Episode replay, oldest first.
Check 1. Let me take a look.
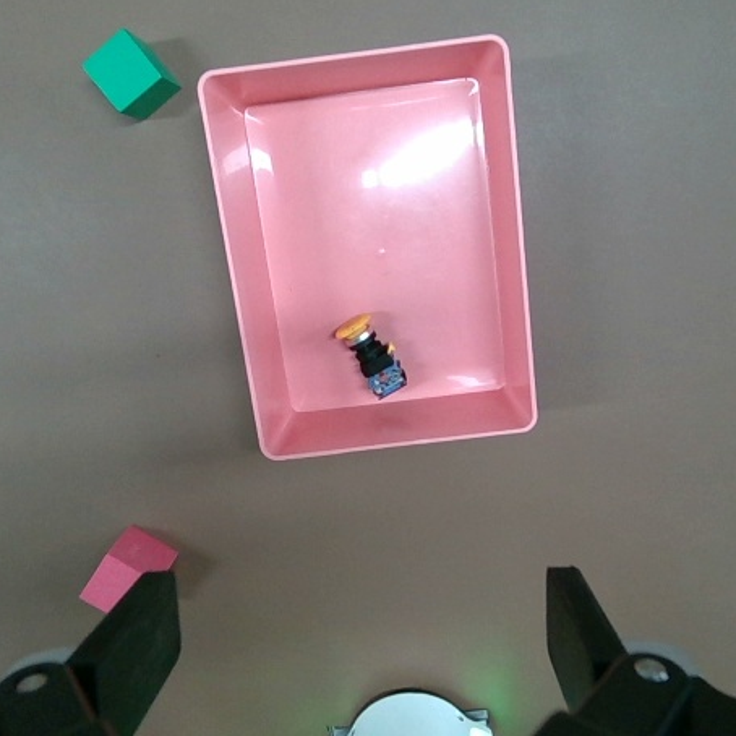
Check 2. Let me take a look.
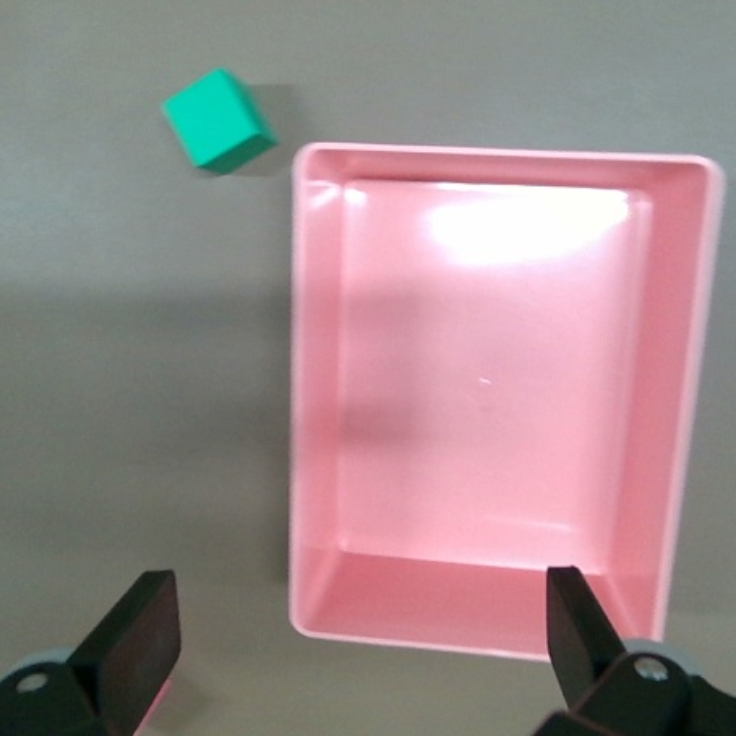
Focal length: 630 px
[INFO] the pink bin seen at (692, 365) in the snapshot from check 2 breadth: 0.25 meters
